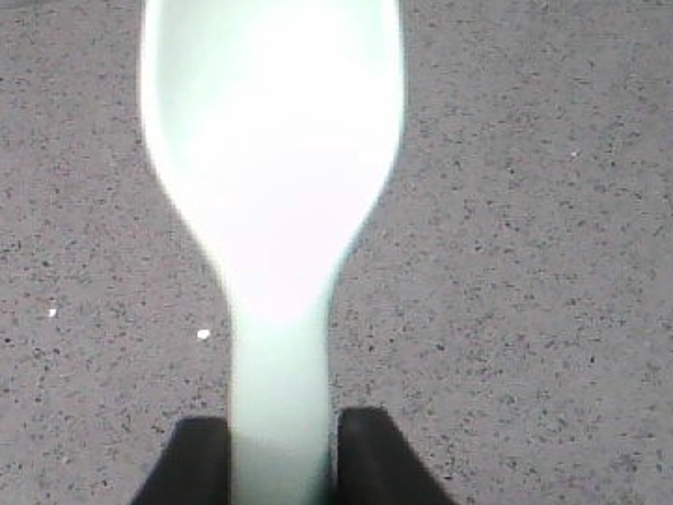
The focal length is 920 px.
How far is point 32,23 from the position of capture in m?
0.564

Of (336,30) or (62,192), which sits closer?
(336,30)

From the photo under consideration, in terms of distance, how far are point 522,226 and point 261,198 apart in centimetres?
38.5

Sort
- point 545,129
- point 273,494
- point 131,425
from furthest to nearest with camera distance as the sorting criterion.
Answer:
point 545,129
point 131,425
point 273,494

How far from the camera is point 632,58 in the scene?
56.8 cm

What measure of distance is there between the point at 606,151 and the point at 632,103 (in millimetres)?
44

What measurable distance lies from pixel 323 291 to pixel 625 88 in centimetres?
47.7

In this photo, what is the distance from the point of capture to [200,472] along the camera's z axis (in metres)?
0.098

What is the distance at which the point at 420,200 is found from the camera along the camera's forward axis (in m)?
0.495

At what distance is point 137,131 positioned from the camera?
20.25 inches

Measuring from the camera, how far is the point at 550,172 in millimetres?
511

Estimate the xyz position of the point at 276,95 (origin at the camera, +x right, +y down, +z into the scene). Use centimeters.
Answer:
(-0.8, -2.0, 11.7)

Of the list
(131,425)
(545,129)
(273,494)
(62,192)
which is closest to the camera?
(273,494)

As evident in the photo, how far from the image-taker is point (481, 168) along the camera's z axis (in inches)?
20.10

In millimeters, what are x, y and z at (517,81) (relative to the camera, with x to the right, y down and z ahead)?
(106, -101, 553)

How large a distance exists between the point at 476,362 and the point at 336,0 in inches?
13.42

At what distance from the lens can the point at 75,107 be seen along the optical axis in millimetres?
524

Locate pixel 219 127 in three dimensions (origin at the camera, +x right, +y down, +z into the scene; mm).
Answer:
(-15, -16, 118)

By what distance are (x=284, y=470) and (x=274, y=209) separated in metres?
0.033

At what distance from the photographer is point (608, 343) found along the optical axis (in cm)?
45.0

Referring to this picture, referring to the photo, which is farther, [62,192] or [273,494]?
[62,192]

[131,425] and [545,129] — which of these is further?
[545,129]

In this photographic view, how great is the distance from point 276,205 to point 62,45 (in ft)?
1.571
